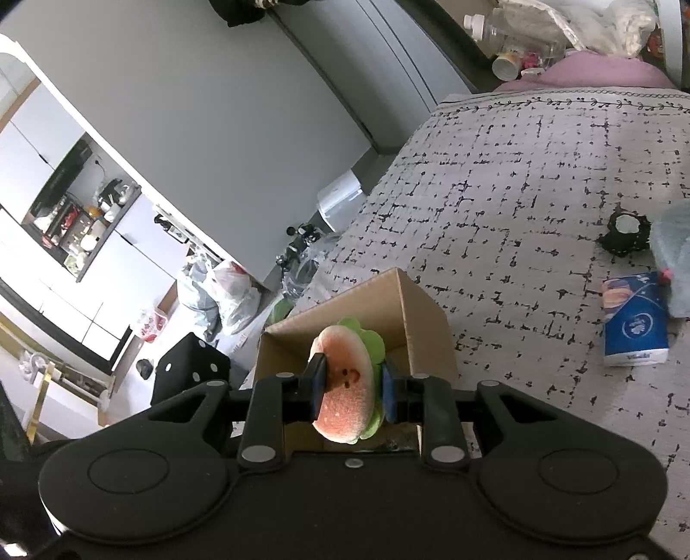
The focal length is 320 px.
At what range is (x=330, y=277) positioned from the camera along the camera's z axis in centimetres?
43.9

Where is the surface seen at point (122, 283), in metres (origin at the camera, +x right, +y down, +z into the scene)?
(-1.750, -0.003, 1.980)

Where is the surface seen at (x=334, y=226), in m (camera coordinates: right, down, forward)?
(-0.079, -0.237, 1.311)

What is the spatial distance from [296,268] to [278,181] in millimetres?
424

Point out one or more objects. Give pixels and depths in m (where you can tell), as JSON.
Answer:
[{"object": "green frill", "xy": [376, 347], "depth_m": 0.136}, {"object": "blue tissue pack", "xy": [634, 319]}]

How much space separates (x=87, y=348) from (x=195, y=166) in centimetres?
230.2

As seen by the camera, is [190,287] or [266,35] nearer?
[266,35]

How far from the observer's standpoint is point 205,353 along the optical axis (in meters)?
1.177

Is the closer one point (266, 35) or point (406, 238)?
point (406, 238)

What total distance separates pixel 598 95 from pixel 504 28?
0.335 metres

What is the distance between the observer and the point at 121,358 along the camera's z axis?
7.665 ft

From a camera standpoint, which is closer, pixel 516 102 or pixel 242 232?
pixel 516 102

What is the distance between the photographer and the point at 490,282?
0.294 meters

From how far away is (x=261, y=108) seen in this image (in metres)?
1.202

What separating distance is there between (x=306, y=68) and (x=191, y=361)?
138.2 centimetres

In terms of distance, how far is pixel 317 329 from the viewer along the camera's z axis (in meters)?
0.296

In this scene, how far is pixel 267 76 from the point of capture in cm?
116.9

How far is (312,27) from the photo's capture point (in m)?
1.073
